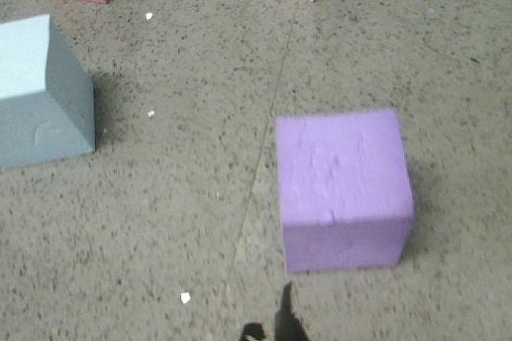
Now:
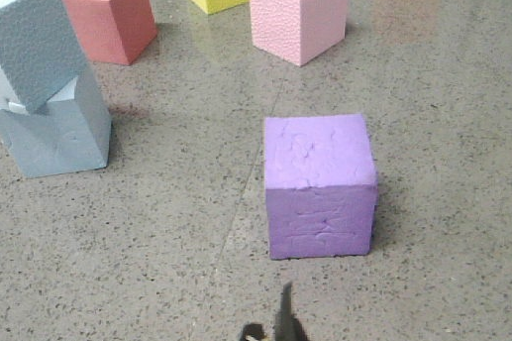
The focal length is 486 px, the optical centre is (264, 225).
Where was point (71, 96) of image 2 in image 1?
[42, 85]
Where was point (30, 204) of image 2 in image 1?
[14, 203]
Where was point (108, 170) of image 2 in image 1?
[96, 155]
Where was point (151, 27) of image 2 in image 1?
out of view
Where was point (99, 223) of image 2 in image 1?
[94, 227]
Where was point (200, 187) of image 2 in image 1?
[203, 179]
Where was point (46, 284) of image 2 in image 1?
[44, 306]
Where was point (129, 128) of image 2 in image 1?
[114, 97]
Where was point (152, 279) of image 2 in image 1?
[158, 298]
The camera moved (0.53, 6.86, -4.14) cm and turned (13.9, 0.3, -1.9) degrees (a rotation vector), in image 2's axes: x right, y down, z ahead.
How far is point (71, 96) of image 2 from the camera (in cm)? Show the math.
Match in image 1: (42, 85)
Lens distortion: small
With the camera's turn undone = (42, 85) rotated by (-13.9, -0.3, 1.9) degrees = (51, 199)
Parallax in y = 199 − 96 = 103 px
Pixels from centre = 199 − 225 = -26 px
Depth = (focal length × move down − pixels from centre × move ahead) ÷ parallax = (486 × 6.86 − (-26) × (-4.14)) ÷ 103 = (3333.96 − 107.64) ÷ 103 = 3226.32 ÷ 103 = 31.3 cm
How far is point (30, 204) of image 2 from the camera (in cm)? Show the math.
Match in image 1: (14, 203)
Lens distortion: small
With the camera's turn undone = (14, 203) rotated by (-13.9, -0.3, 1.9) degrees = (5, 314)
Parallax in y = 314 − 204 = 110 px
Pixels from centre = 314 − 225 = 89 px
Depth = (focal length × move down − pixels from centre × move ahead) ÷ parallax = (486 × 6.86 − 89 × (-4.14)) ÷ 110 = (3333.96 − (-368.46)) ÷ 110 = 3702.42 ÷ 110 = 33.7 cm
